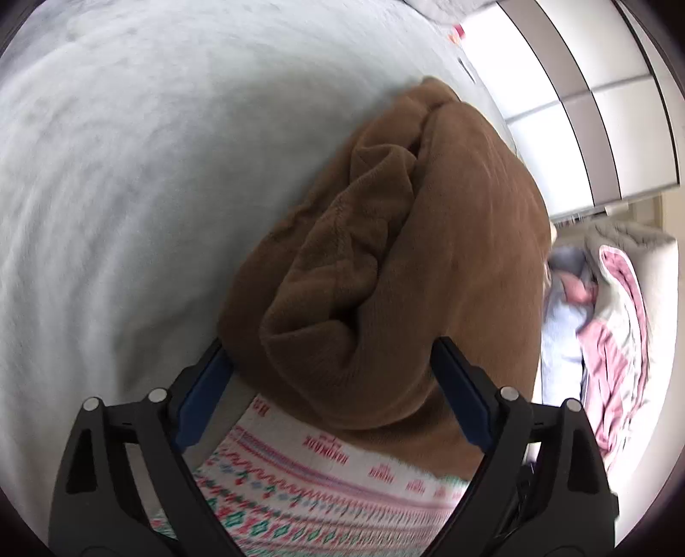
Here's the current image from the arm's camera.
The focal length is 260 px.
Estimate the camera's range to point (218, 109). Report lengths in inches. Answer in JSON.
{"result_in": 4.6}

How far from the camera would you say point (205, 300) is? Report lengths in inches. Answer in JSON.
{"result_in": 4.1}

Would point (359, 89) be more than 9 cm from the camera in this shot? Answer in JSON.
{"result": true}

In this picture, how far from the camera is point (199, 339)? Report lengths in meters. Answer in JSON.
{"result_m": 0.101}

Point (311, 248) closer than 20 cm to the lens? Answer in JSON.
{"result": true}

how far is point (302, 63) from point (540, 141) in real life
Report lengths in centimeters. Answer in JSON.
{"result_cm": 196.5}

